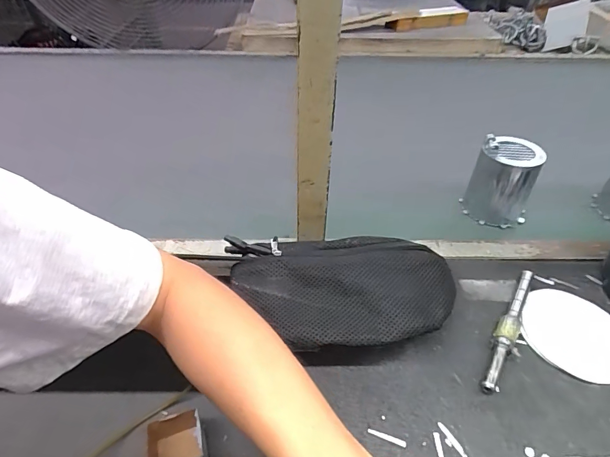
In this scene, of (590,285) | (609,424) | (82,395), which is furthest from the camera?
(82,395)

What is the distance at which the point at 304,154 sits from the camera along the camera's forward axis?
1.443 ft

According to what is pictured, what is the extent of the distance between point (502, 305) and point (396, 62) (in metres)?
0.937

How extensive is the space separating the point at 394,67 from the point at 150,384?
1272 millimetres

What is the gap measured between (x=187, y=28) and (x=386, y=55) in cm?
67.3

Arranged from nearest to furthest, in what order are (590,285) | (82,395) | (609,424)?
(609,424) → (590,285) → (82,395)

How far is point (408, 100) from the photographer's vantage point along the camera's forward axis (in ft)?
4.165

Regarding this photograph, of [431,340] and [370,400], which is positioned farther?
[431,340]

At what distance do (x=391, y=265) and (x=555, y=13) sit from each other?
1.342 metres

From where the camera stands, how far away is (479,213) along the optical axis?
603mm

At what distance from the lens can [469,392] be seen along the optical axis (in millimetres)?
400

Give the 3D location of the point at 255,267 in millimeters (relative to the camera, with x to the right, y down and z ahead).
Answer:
(-58, 46, 440)

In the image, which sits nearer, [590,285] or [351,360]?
[351,360]

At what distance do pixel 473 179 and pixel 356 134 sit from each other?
101.2 cm

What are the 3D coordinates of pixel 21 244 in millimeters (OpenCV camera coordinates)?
(-163, 9, 216)

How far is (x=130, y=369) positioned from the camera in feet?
3.930

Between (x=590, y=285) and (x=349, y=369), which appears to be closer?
(x=349, y=369)

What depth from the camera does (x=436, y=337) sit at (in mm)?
447

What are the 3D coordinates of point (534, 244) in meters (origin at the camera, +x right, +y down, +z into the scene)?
(0.343, 0.024, 0.564)

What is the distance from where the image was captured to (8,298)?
21.3 centimetres

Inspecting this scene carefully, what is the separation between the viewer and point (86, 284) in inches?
9.68

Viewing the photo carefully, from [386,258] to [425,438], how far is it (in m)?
0.186

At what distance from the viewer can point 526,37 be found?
135.2cm
